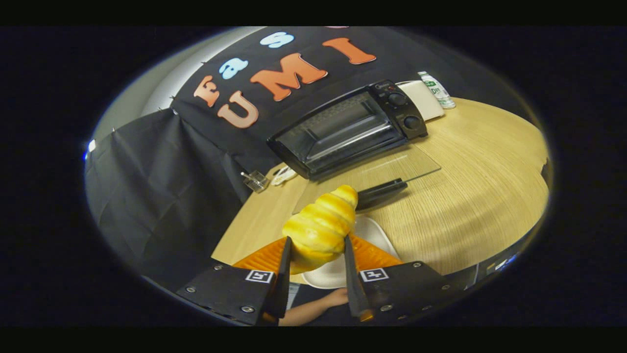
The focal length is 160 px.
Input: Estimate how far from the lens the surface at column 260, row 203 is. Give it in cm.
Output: 67.5 cm.
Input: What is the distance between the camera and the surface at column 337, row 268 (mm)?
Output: 217 mm.
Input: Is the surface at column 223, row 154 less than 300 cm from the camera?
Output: Yes.
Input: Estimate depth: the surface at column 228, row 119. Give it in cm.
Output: 91.3 cm.
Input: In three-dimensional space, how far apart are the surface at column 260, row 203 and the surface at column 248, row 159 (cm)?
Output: 65.4 cm.
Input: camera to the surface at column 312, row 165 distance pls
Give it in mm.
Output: 459 mm.
